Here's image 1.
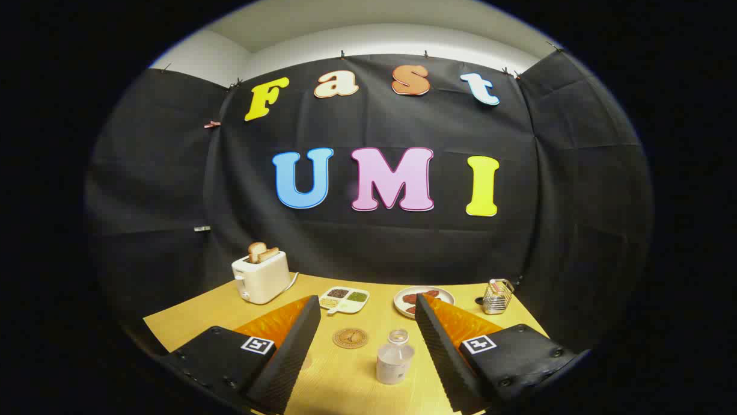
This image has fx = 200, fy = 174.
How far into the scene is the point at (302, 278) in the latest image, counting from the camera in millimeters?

793 mm

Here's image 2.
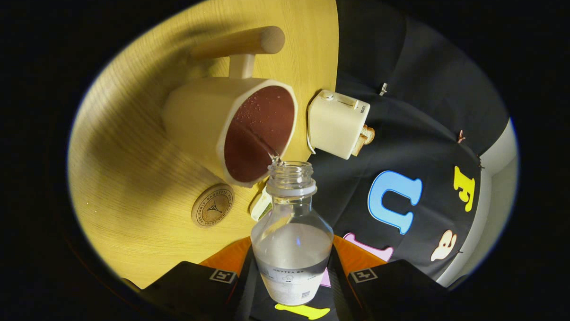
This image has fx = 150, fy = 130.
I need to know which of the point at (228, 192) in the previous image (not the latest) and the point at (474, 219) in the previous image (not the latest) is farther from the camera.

The point at (228, 192) in the previous image (not the latest)

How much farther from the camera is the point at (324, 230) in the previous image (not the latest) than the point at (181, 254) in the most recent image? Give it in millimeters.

694 mm

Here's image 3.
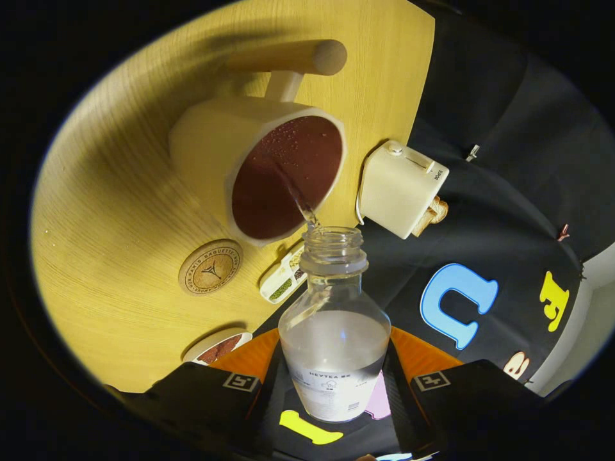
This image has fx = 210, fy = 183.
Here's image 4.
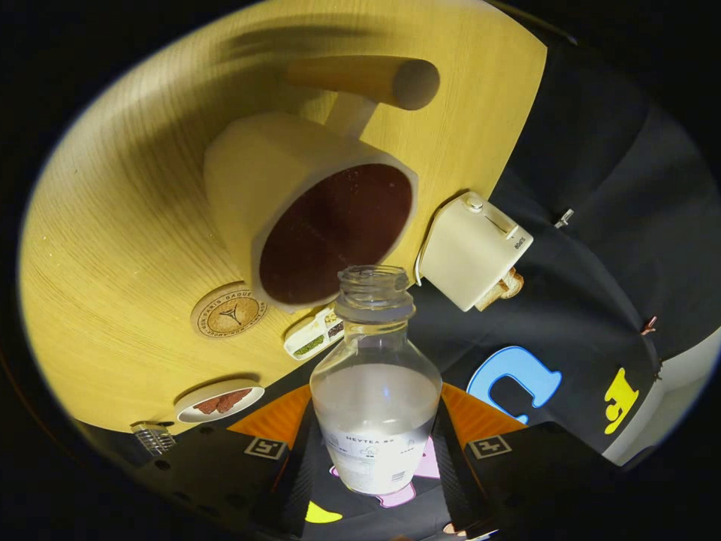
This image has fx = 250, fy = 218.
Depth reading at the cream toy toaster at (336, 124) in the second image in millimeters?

391 mm

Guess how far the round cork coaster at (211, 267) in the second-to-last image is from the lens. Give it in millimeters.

224 mm

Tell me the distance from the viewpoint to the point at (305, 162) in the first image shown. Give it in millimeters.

875 mm

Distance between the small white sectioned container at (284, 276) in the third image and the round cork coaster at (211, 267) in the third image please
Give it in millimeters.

168 mm

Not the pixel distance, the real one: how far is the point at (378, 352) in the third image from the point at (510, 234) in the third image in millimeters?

1023 mm

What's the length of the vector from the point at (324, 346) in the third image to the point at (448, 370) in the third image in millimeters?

60 mm

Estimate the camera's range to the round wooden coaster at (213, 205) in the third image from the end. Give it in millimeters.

212 mm

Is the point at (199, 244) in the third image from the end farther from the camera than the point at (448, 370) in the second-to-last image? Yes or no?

Yes

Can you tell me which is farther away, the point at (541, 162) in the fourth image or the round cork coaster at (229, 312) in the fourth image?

The point at (541, 162) in the fourth image

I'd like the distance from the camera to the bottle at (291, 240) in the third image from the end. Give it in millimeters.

87 mm

